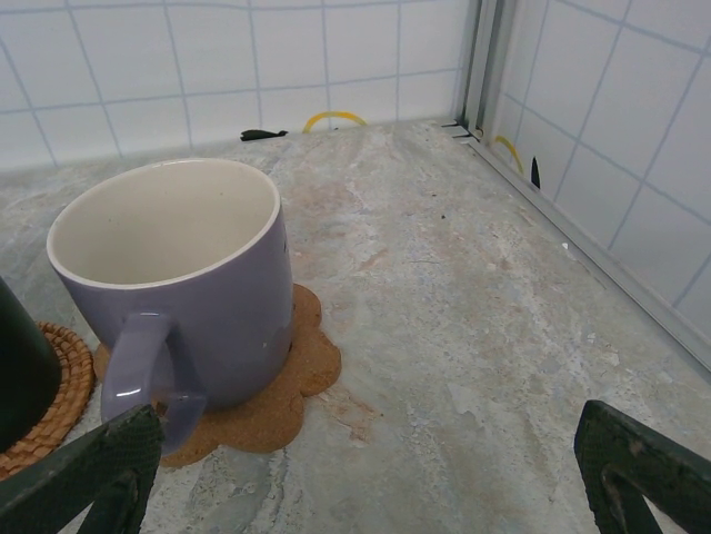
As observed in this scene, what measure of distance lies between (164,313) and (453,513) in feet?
0.44

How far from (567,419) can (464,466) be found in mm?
56

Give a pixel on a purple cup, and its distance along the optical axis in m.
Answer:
(178, 284), 0.140 m

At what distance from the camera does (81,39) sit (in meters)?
0.37

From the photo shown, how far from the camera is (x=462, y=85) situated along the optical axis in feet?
1.62

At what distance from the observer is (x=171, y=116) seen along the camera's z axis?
0.43 m

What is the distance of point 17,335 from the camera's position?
0.18 m

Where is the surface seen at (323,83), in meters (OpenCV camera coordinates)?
(-0.038, -0.193, 0.457)

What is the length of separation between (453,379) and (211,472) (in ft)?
0.40

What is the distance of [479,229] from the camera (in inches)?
12.45

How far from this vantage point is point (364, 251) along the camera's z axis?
0.975 feet

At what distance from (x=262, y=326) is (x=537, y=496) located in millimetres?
133

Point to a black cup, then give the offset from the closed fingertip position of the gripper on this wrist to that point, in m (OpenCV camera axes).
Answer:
(17, 367), offset (-0.148, 0.008, 0.088)

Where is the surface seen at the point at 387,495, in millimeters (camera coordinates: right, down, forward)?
(11, 94, 178)

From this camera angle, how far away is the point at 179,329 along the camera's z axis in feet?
0.49

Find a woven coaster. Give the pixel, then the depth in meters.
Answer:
(73, 385), 0.211 meters

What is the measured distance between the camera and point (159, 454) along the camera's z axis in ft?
0.31

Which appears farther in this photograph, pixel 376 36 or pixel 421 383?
pixel 376 36

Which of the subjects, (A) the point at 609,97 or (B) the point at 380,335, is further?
(A) the point at 609,97

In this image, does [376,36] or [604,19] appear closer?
[604,19]

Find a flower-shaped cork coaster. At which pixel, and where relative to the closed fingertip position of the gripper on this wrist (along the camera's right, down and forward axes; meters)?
[283,384], offset (-0.039, 0.022, 0.116)
